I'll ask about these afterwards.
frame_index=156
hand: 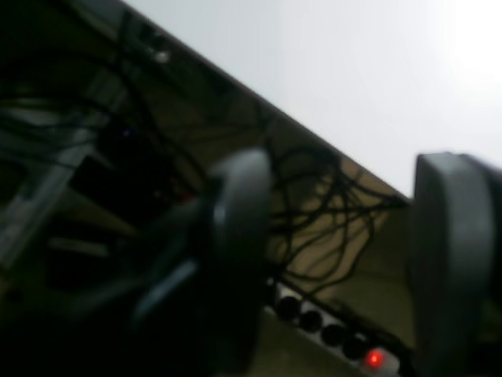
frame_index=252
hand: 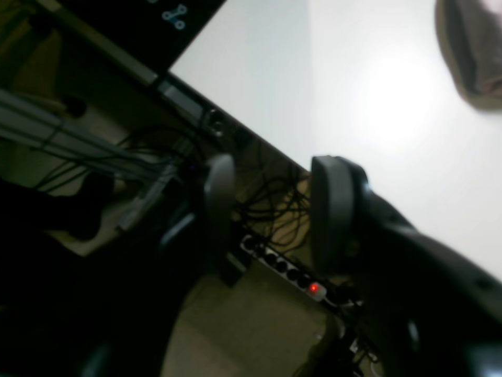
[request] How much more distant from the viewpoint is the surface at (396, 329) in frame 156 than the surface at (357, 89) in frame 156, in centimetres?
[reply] approximately 67.6 centimetres
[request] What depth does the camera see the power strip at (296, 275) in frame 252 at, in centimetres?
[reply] approximately 88.7 centimetres
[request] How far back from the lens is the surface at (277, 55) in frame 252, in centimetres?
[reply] approximately 27.8 centimetres
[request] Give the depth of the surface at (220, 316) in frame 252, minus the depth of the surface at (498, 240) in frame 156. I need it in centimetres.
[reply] 89.4 centimetres
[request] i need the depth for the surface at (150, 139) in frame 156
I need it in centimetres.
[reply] approximately 97.4 centimetres
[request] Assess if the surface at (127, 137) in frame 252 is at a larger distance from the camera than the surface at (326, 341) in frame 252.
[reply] yep
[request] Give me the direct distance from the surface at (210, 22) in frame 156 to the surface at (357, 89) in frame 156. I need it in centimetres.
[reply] approximately 6.5 centimetres
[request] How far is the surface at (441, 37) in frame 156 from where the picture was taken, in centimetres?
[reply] approximately 20.7 centimetres
